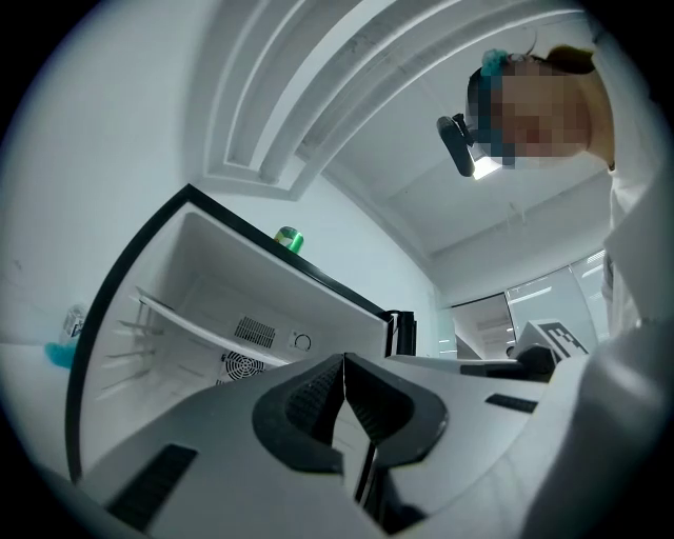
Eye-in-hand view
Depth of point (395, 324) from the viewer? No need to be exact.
30 cm
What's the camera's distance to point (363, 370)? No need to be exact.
8 cm
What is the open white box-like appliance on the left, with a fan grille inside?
A small fridge
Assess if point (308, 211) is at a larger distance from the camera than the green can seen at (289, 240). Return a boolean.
true
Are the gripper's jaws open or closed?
Closed, or nearly so
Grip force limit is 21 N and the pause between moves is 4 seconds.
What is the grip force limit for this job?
21 N
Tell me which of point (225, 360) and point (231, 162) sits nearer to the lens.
point (225, 360)
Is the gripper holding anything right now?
No, there is nothing held between its jaws.
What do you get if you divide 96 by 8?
12
